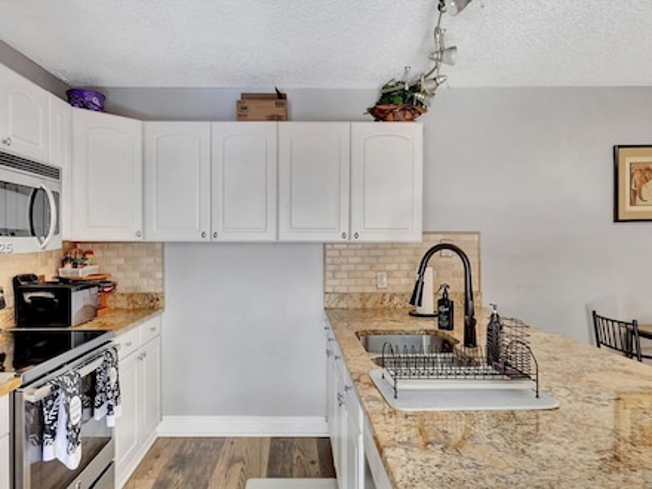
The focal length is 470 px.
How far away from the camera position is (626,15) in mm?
2462

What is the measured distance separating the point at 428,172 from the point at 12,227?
2604 mm

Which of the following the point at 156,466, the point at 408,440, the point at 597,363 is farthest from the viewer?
the point at 156,466

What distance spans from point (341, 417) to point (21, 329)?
177cm

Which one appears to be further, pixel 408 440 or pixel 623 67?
pixel 623 67

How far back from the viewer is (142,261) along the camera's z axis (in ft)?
10.7

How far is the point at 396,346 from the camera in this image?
253cm

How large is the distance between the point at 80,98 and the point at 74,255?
105 cm

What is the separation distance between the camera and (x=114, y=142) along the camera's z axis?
290 cm

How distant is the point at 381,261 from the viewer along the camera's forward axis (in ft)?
11.1

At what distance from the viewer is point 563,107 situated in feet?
11.5

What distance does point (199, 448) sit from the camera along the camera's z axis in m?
3.10

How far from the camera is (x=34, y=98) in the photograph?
2.33 m

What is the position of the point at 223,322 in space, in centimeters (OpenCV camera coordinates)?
(-75, 56, 333)

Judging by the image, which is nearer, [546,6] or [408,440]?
[408,440]

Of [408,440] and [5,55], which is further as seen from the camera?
[5,55]

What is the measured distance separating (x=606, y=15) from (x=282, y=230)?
208 cm

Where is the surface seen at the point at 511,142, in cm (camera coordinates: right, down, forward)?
(133, -73, 348)

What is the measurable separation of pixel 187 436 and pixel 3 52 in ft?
8.76

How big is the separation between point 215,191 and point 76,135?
0.90 meters

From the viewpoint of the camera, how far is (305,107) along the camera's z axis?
11.0 feet

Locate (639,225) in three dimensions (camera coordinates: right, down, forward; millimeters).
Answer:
(2254, -132, 3545)

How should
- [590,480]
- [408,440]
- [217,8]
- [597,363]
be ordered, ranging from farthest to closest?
[217,8] → [597,363] → [408,440] → [590,480]
